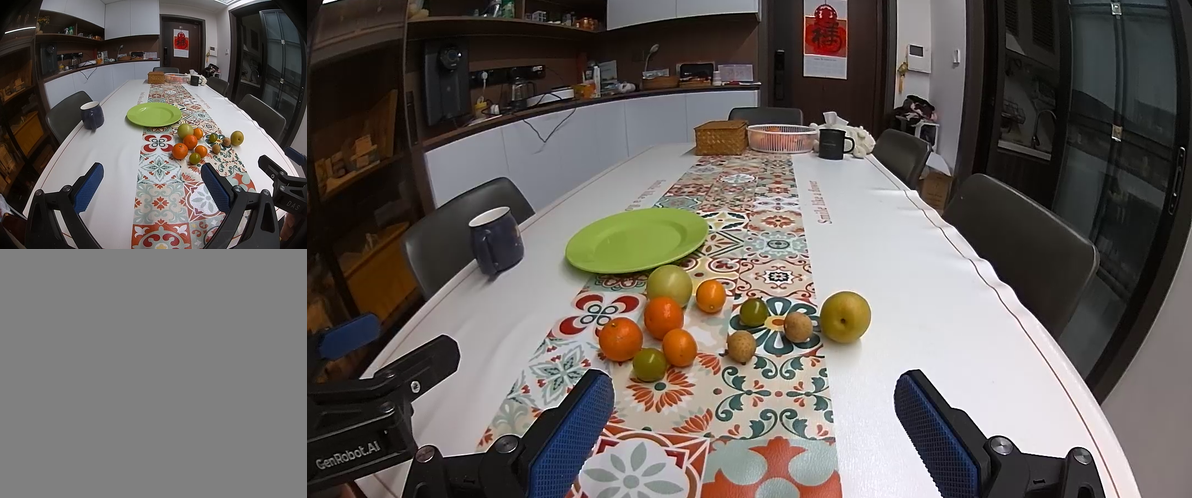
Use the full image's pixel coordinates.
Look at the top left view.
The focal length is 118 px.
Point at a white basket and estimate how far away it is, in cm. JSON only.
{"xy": [176, 78], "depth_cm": 104.2}
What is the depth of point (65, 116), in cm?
42.7
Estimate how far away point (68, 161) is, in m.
0.271
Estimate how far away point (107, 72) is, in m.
1.662
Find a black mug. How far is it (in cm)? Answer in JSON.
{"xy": [195, 80], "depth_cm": 98.5}
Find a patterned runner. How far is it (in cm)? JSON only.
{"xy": [159, 191], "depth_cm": 21.4}
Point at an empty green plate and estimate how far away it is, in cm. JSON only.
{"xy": [153, 114], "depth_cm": 48.6}
